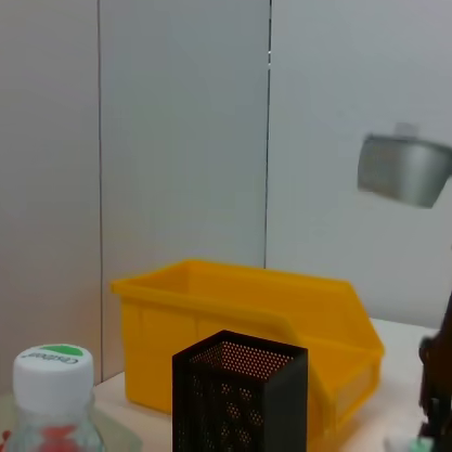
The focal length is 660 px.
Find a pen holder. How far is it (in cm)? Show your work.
Position in the image: (240, 398)
Edges: (172, 391), (308, 391)
Span in pixels = 308 - 172 = 136 px
Physical span: about 9.7 cm
Depth = focal length * physical span / span in pixels = 660 * 9.7 / 136 = 47.1 cm
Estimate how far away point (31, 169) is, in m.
0.577
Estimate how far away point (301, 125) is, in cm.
97.8
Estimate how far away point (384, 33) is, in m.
0.901
